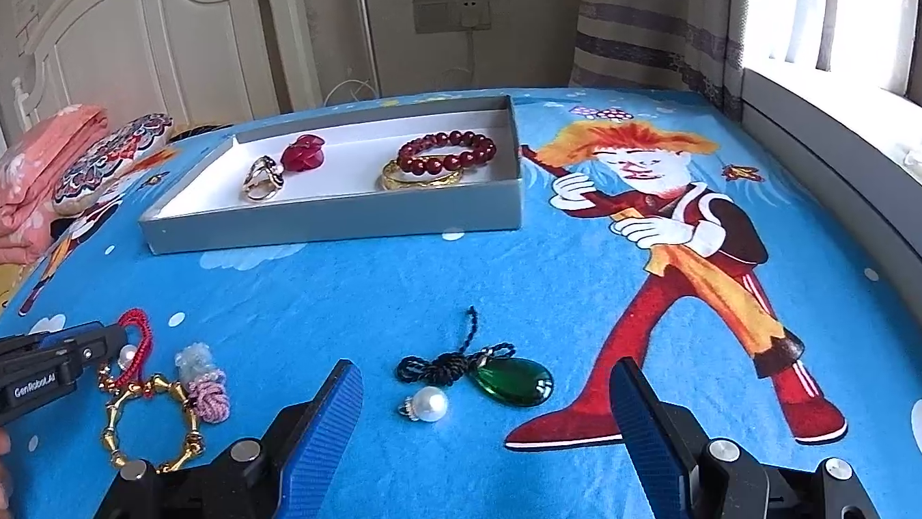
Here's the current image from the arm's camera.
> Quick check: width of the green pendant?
In reality, the green pendant is 0.7 inches wide.
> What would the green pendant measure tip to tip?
The longest side of the green pendant is approximately 1.4 inches.
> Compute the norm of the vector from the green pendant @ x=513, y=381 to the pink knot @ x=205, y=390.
Taking depth into account, the green pendant @ x=513, y=381 and the pink knot @ x=205, y=390 are 5.4 inches apart.
